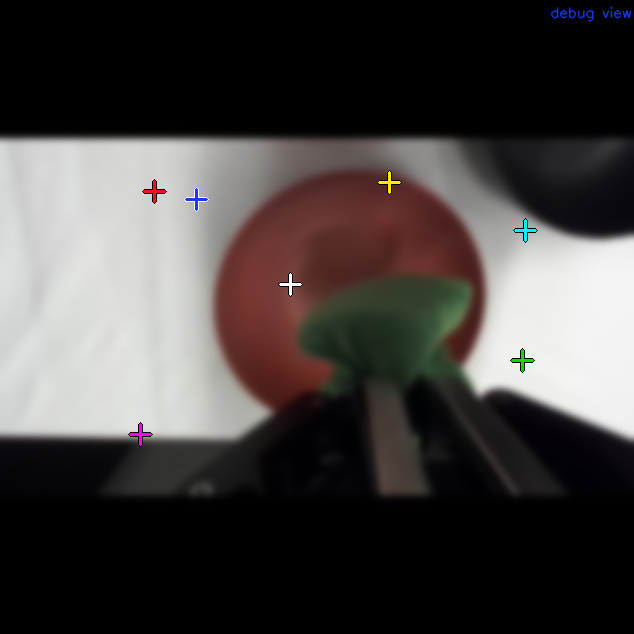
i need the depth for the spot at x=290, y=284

Its depth is about 26.8 centimeters.

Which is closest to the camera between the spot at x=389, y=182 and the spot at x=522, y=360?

Closer: the spot at x=389, y=182

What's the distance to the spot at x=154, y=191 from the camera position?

24.2 centimeters.

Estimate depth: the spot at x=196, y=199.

Its depth is about 24.7 centimeters.

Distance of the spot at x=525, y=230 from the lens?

The camera is 27.5 centimeters from the spot at x=525, y=230.

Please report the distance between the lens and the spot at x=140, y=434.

Approximately 30.8 centimeters.

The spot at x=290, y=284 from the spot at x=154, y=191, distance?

Roughly 11.6 centimeters.

